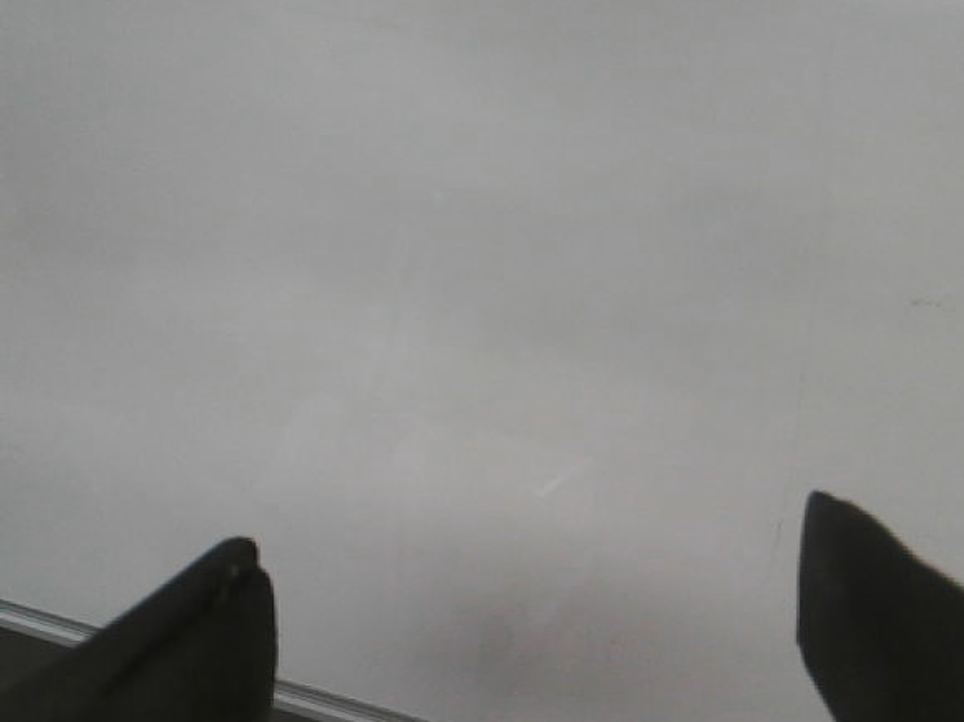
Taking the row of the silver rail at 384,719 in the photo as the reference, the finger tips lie above it.
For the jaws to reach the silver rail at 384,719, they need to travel 7cm to the left, 22cm down and 20cm forward.
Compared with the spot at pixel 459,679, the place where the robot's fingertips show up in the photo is higher.
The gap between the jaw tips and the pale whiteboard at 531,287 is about 19cm.
